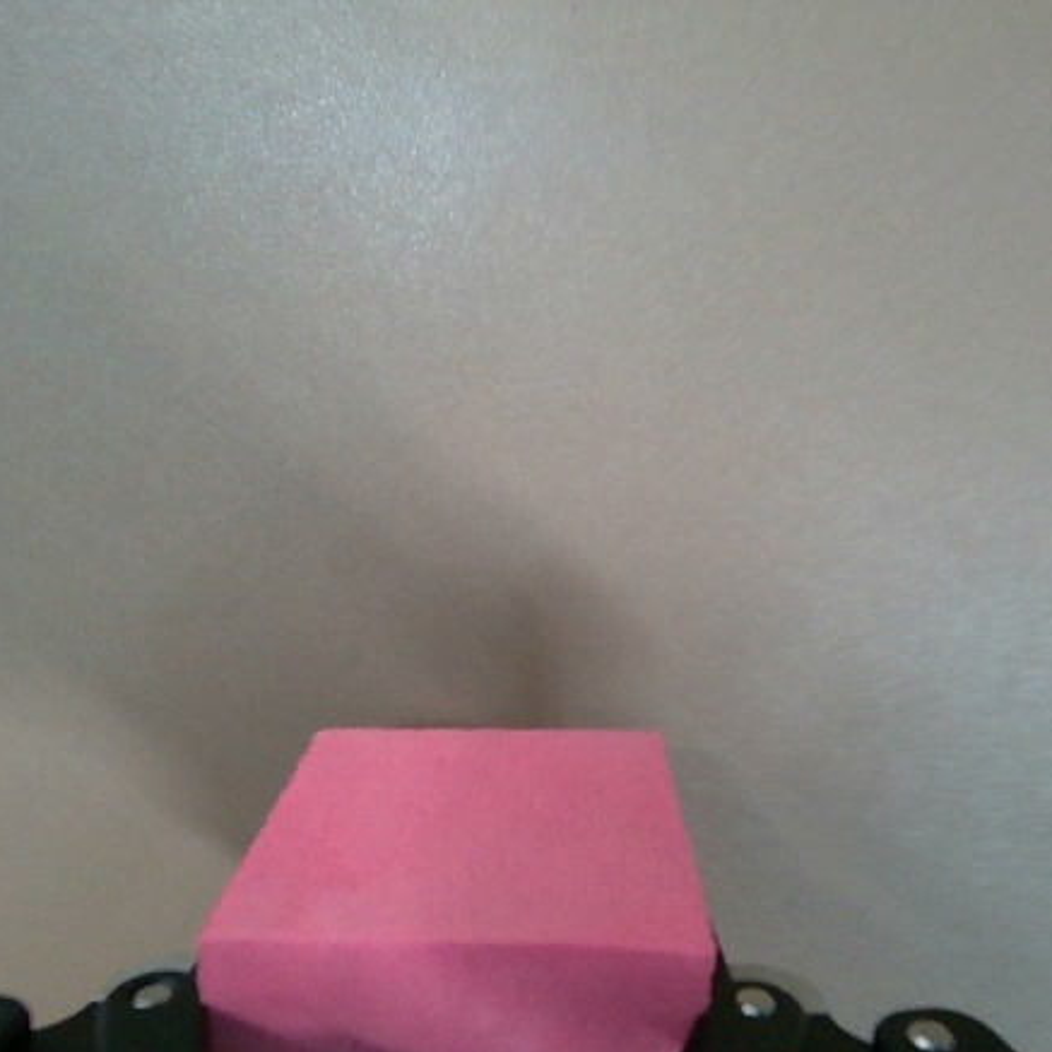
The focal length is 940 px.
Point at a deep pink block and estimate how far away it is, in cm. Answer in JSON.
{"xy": [458, 952], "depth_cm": 11.1}
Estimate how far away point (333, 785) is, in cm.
14.9
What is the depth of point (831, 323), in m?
0.175
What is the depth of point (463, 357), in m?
0.181
